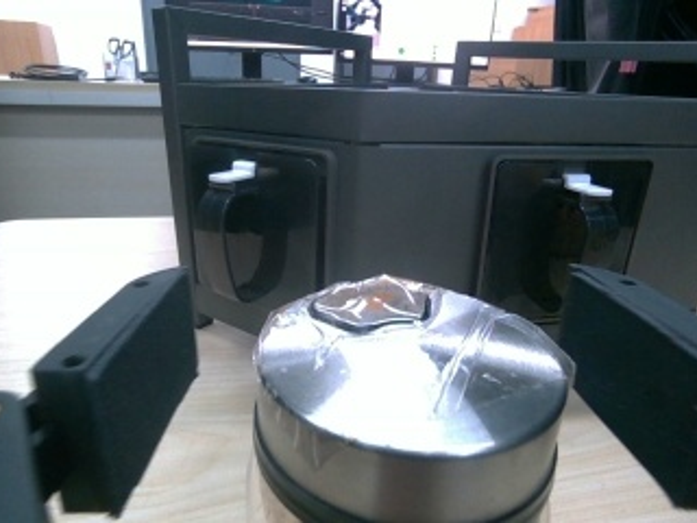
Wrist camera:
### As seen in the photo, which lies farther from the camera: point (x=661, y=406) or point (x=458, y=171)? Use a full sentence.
Of the two, point (x=661, y=406) and point (x=458, y=171), the farther is point (x=458, y=171).

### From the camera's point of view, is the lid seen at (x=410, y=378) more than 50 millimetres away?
yes

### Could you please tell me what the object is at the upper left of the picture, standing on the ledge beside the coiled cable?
It appears to be a pair of scissors standing in a holder.

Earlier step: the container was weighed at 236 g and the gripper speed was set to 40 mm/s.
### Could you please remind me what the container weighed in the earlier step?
It weighed 236 g.

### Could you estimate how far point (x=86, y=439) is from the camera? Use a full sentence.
The depth of point (x=86, y=439) is 62 millimetres.

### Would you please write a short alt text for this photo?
A robot gripper is positioned around a jar with a shiny metal top on a wooden table, in front of a dark grey machine.

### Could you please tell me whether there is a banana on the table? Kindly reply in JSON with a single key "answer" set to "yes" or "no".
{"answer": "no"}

